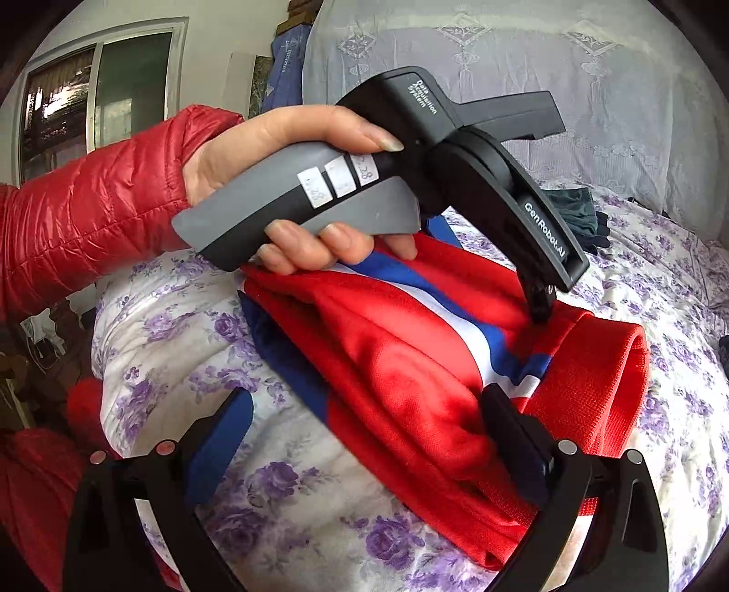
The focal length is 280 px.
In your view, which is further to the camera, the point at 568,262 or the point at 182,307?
the point at 182,307

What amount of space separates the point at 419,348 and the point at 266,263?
0.08m

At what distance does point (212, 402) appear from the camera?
0.360 ft

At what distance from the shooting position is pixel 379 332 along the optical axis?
103 millimetres

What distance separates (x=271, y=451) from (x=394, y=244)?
127 mm

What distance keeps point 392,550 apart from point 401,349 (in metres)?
0.07

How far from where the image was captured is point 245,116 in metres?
1.42

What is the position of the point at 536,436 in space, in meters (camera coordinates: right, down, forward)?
(0.053, 0.040, 0.070)

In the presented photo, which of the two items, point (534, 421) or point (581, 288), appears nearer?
point (534, 421)

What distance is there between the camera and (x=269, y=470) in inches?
3.52

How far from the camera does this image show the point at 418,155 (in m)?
0.11

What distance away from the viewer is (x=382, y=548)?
69 millimetres

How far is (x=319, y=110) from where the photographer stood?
10.1cm

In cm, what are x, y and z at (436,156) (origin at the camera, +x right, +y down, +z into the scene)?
(2.9, -6.4, 10.2)

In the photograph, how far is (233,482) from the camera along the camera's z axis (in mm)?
83

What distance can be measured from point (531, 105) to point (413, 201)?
9.1cm

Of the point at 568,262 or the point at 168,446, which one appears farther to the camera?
the point at 568,262

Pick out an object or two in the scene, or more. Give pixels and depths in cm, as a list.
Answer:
- red pants (410, 364): 10.0 cm
